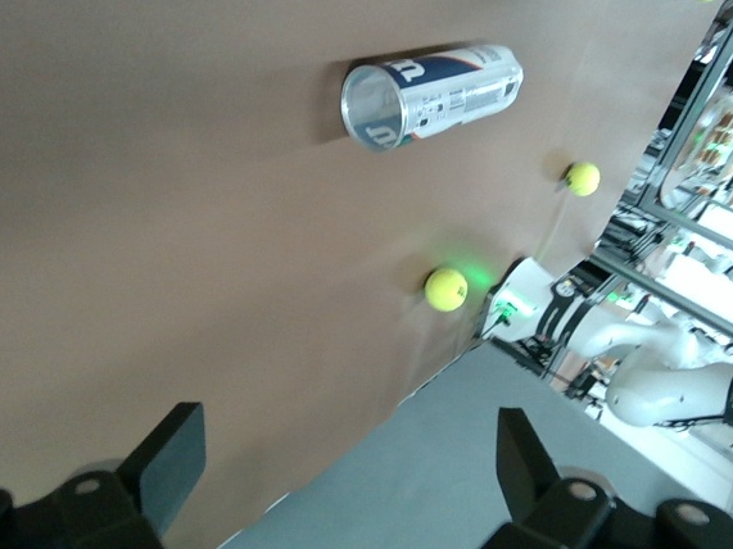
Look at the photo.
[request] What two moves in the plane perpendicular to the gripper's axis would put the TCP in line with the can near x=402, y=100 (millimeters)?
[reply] 26 to the right; 162 up
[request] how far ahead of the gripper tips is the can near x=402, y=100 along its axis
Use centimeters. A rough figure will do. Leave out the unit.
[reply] 27
